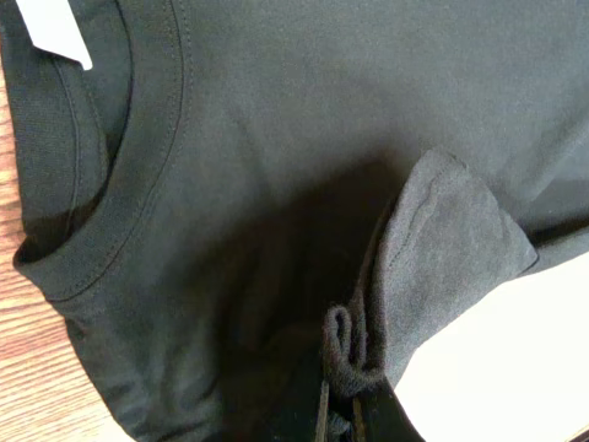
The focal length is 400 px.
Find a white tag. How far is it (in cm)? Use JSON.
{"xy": [52, 26], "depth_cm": 14.4}
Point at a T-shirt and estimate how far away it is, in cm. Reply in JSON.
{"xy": [308, 165], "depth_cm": 20.3}
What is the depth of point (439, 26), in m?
0.21
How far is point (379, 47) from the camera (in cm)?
19.8
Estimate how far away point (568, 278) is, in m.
0.31
